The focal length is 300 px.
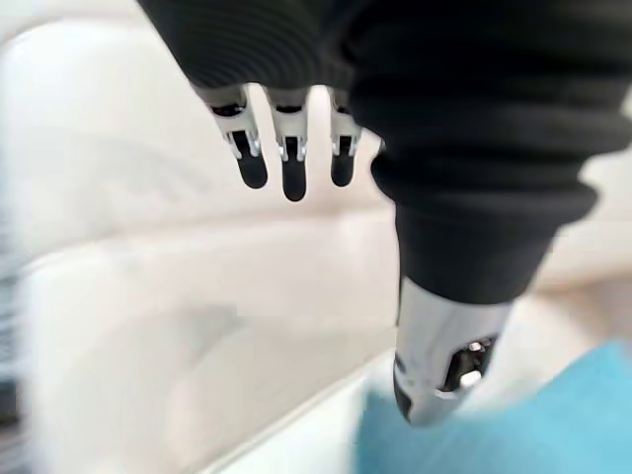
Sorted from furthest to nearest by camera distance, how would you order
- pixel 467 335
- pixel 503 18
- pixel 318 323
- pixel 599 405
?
pixel 318 323, pixel 599 405, pixel 467 335, pixel 503 18

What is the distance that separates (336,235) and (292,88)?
0.297m

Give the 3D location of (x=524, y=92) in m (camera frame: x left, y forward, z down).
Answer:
(-0.030, 0.046, -0.023)

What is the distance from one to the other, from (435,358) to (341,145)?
11.5 centimetres

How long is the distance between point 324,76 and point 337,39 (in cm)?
1.6

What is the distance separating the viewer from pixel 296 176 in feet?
0.584

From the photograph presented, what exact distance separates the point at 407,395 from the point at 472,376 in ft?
0.065

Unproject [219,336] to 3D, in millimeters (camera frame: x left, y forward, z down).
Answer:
(86, 244, 74)

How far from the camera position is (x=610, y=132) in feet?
0.164

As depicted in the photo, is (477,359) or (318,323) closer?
(477,359)

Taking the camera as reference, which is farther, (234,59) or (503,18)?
(234,59)

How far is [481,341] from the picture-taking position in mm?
64

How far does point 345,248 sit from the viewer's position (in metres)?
0.381

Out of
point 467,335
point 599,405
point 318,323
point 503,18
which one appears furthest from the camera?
point 318,323

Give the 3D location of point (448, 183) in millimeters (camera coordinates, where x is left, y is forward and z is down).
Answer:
(-21, 52, -11)

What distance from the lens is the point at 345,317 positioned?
35.2 cm

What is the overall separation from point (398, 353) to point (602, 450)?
19.4cm

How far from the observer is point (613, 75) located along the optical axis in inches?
1.80

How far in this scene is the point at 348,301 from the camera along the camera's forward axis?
1.188 feet

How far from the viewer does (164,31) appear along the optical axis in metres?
0.072

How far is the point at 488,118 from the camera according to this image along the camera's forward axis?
48 mm

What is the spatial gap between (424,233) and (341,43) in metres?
0.039

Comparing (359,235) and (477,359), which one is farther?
(359,235)
